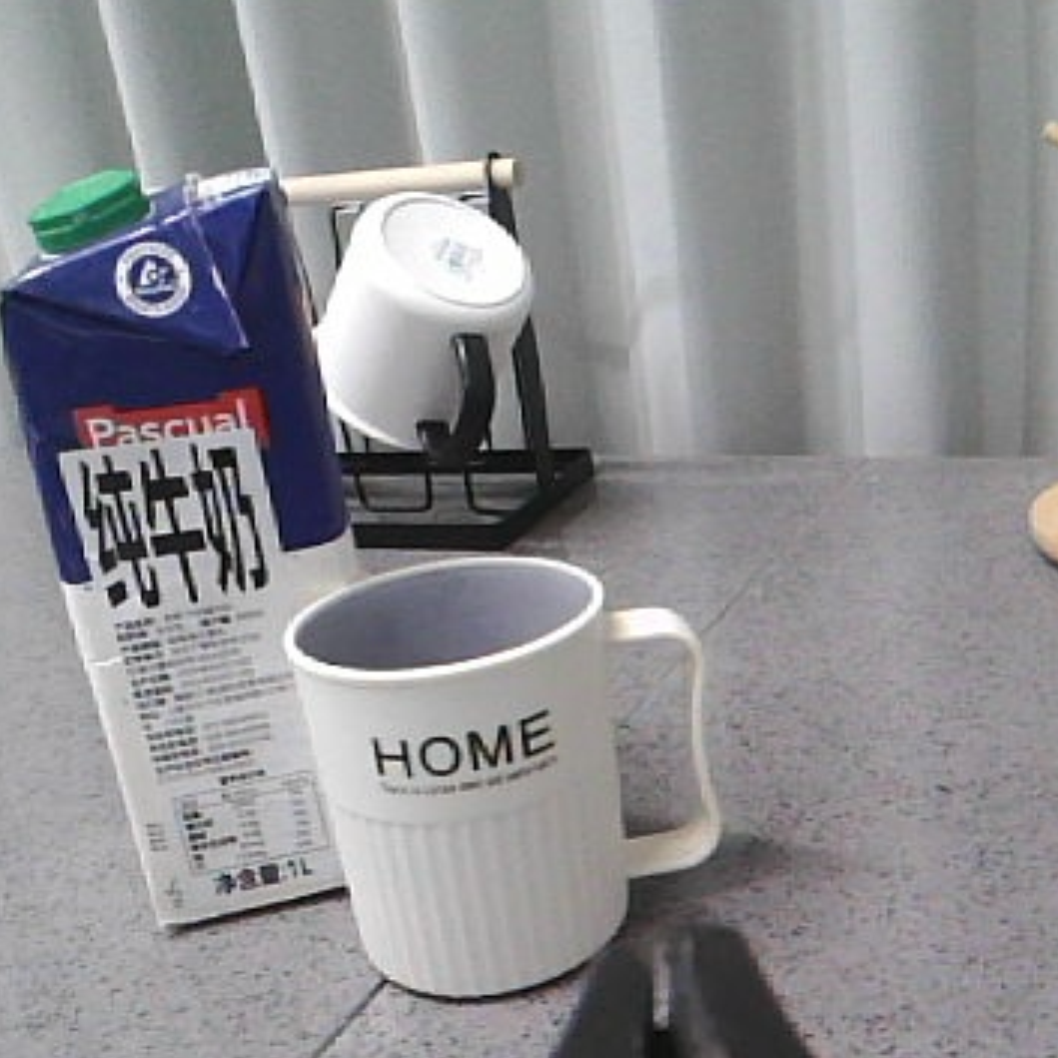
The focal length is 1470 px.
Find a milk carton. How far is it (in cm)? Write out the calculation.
Position in the image: (157, 334)
Edges: (121, 172), (288, 897)
Apparent span = √((288 - 121)² + (897 - 172)²) = 744 px
True span ≈ 20.9 cm
Depth = focal length × true span / apparent span = 1470 × 20.9 / 744 = 41.3 cm
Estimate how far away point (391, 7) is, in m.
0.853
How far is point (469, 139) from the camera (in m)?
0.849
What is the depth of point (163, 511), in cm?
39.5
